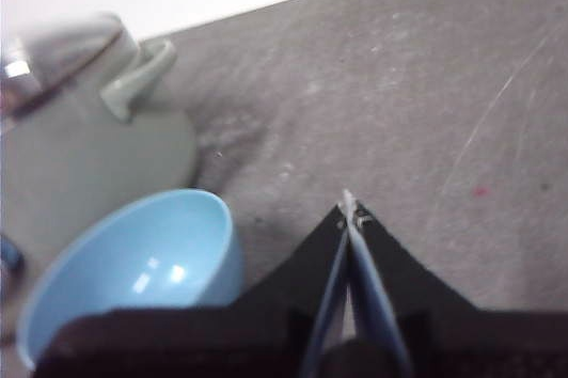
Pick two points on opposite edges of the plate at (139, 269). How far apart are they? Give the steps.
Physical span ≈ 12.4 cm
Edges: (25, 305), (236, 233)
Apparent span = √((236 − 25)² + (305 − 233)²) = 223 px
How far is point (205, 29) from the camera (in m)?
0.813
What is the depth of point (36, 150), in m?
0.283
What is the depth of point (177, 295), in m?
0.301
